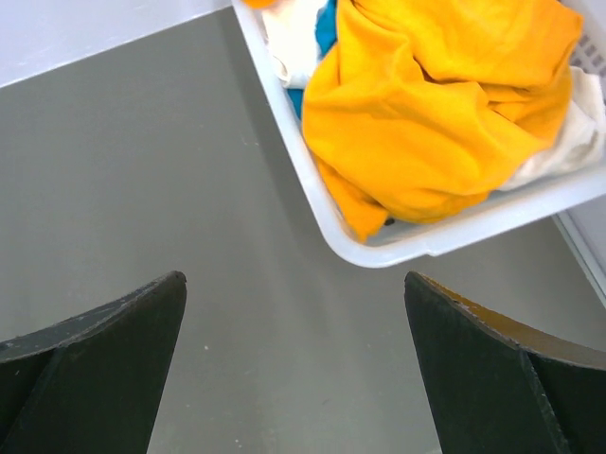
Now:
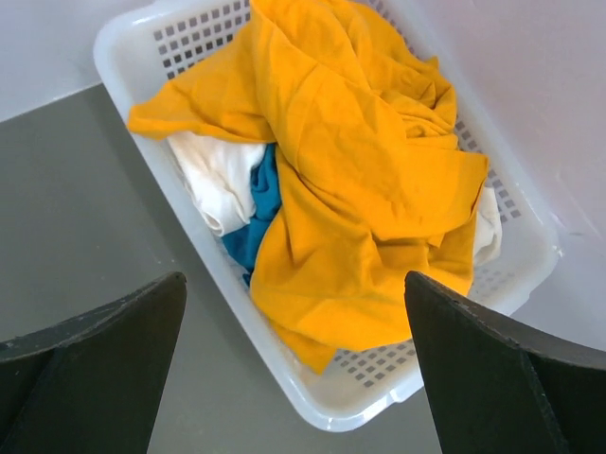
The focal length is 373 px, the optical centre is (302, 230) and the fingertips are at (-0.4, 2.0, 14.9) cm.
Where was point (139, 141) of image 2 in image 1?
[239, 10]
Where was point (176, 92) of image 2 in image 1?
out of view
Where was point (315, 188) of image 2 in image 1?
[367, 12]
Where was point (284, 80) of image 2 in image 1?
out of view
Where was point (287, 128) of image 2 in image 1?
out of view
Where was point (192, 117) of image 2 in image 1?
out of view
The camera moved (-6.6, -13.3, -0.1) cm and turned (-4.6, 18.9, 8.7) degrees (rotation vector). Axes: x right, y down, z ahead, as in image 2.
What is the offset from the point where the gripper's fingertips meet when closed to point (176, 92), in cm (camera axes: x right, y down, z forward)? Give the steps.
In image 1: out of view, so can't triangulate
Depth ≈ 27.2 cm
Right of the camera ≈ -9.3 cm
Down from the camera ≈ -10.2 cm
Offset = (right, down, depth) - fingertips = (-9.3, -10.2, 27.2) - (-0.4, 2.0, 14.9) = (-8.9, -12.2, 12.3) cm
Between the fingers? no
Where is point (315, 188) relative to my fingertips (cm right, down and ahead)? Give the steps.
In image 1: (367, 12)
Lens distortion: small
With the camera's turn undone = (367, 12) rotated by (4.6, -18.9, -8.7) degrees = (205, -32)
Shift in y = -32 - 188 = -220 px
Pixels from centre = -32 - 230 = -262 px
Depth = (focal length * move down - pixels from centre * move ahead) / shift = (373 * (-13.3) - (-262) * (-0.1)) / (-220) = (-4960.9 - 26.2) / (-220) = -4987.1 / (-220) = 22.7 cm
Right of the camera = (x - centre x) * depth / focal length = (315 - 302) * 22.7 / 373 = 0.8 cm
Down from the camera = (y - centre y) * depth / focal length = (188 - 230) * 22.7 / 373 = -2.6 cm
Offset = (right, down, depth) - fingertips = (0.8, -2.6, 22.7) - (-0.4, 2.0, 14.9) = (1.2, -4.6, 7.8) cm
Between the fingers? no
